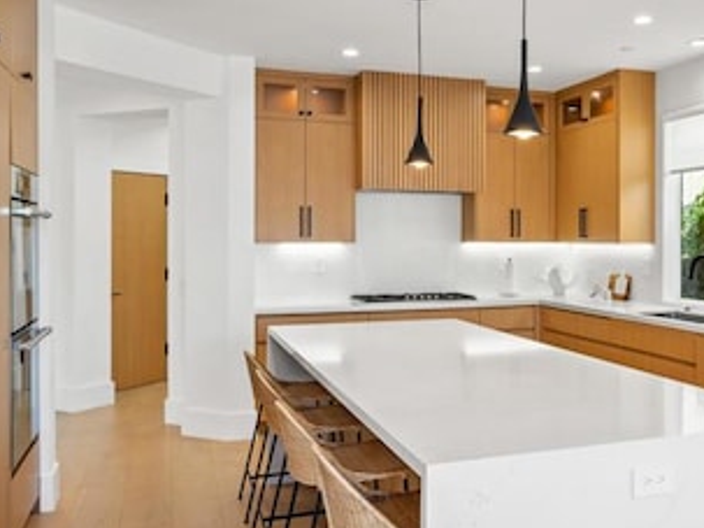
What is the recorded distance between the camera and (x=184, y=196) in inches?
241

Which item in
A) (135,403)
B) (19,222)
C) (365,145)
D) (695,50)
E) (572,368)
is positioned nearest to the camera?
(572,368)

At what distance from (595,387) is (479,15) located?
2.55 meters

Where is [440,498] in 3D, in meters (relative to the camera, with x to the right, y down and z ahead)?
(0.20, 0.52, 1.77)

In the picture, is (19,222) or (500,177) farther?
(500,177)

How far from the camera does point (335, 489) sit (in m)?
2.18

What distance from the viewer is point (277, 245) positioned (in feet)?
20.8

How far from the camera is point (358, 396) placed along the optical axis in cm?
257

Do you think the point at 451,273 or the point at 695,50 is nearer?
the point at 695,50

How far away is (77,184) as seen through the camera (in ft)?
23.6

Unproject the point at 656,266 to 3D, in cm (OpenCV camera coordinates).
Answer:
(232, 2, 571)

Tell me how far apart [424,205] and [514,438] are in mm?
4776

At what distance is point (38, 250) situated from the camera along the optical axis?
425 centimetres

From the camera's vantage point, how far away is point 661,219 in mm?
5622

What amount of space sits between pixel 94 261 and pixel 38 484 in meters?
3.14

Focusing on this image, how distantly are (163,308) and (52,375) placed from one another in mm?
3493

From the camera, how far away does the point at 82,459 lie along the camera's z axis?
549 cm

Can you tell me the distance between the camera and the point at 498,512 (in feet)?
5.92

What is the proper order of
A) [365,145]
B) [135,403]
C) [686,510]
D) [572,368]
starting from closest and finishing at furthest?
[686,510] < [572,368] < [365,145] < [135,403]

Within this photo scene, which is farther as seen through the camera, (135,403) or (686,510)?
(135,403)

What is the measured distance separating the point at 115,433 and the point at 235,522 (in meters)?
2.30

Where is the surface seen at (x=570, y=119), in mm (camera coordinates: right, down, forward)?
(1842, -1215, 6386)

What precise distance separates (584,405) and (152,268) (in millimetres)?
6145
